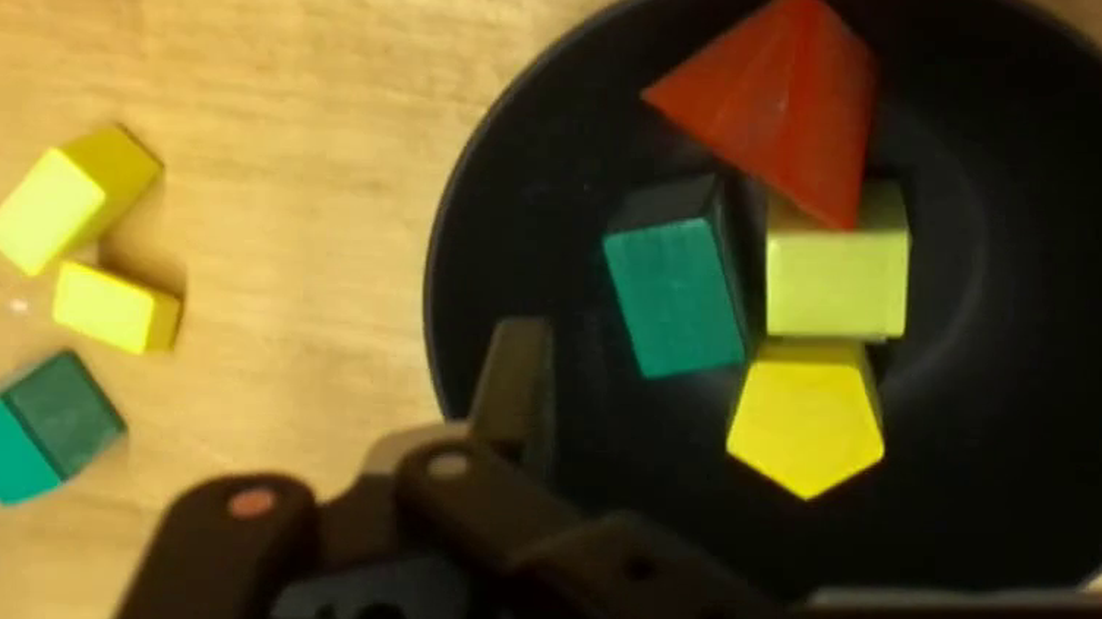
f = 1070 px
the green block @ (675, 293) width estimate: 3.0 centimeters
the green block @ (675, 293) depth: 25.7 centimeters
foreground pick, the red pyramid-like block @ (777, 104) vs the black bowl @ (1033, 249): The red pyramid-like block
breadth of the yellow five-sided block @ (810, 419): 3.5 centimeters
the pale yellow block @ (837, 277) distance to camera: 25.8 centimeters
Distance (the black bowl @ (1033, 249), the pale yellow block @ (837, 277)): 5.3 centimeters
